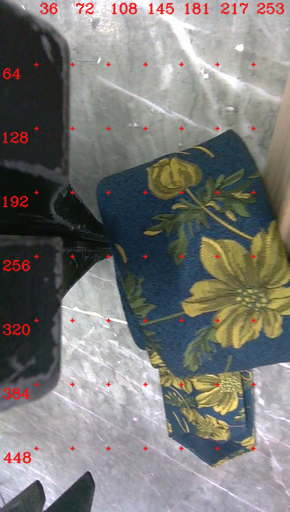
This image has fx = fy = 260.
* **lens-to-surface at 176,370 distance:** 10.0cm
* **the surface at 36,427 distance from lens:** 29.9cm
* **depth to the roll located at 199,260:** 8.4cm
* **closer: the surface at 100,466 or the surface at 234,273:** The surface at 234,273
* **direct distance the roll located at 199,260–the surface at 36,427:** 32.5cm
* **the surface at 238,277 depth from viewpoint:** 8.3cm
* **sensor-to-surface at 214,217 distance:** 8.3cm
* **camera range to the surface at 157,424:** 23.3cm
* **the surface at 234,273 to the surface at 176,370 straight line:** 4.5cm
